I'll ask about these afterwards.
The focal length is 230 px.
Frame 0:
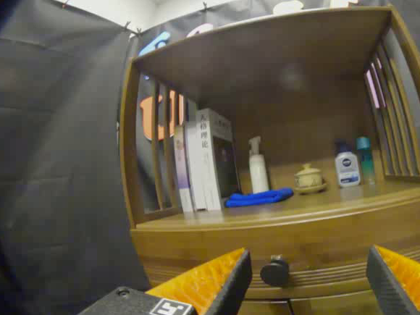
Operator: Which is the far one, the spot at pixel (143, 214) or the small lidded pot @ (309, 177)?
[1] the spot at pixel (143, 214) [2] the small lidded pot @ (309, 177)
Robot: [2]
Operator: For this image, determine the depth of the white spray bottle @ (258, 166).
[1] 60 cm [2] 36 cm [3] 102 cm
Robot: [1]
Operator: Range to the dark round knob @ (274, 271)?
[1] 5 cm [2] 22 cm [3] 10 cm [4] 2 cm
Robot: [2]
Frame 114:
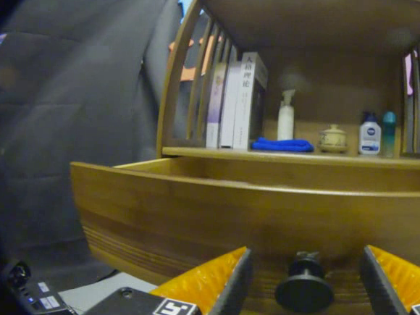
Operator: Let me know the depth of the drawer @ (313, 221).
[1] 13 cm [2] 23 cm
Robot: [1]
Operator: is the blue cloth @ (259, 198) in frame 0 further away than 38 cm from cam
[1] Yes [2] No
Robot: [1]
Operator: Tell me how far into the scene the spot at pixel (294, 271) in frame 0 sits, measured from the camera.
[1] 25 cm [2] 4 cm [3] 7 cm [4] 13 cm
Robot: [1]
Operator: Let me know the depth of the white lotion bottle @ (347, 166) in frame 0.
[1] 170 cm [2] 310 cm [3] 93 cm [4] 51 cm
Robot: [4]
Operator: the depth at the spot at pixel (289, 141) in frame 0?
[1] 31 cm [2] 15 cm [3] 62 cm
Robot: [3]
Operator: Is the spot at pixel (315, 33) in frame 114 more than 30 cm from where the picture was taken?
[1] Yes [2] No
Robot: [1]
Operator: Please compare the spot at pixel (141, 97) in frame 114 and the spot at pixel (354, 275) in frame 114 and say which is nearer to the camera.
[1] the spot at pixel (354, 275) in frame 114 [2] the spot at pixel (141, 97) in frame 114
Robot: [1]
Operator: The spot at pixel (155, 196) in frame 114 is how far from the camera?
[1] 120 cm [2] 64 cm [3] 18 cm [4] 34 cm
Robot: [3]
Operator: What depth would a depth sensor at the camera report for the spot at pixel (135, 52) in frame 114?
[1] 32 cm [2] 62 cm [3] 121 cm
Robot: [3]
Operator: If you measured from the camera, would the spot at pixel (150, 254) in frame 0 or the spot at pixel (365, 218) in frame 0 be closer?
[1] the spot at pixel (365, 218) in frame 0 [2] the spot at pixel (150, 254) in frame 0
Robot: [1]
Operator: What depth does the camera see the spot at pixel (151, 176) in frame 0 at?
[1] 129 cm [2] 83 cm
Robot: [1]
